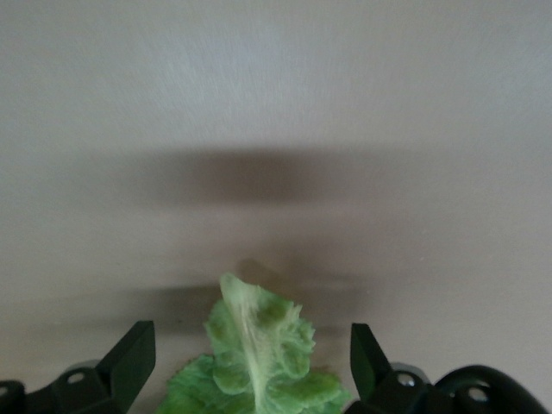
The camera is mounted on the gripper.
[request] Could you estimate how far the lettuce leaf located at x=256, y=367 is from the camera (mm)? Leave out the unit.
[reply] 179
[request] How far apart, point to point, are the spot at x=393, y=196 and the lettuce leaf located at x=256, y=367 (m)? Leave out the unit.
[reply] 0.120
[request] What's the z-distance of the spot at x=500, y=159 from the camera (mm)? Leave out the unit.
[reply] 184
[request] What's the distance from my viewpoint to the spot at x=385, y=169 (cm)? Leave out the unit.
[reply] 18.0
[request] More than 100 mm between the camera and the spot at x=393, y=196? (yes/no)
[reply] yes
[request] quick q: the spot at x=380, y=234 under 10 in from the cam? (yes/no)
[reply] yes
